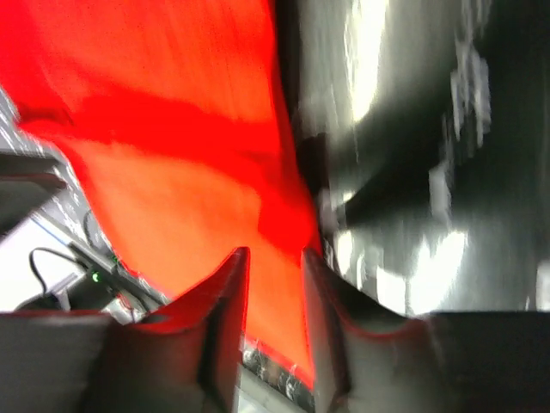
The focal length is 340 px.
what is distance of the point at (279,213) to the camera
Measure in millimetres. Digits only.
144
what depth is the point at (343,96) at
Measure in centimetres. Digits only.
10.5
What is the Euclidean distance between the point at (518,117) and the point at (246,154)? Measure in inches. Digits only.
3.6
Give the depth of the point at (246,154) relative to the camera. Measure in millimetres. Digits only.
137
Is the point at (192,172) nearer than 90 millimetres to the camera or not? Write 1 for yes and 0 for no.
0
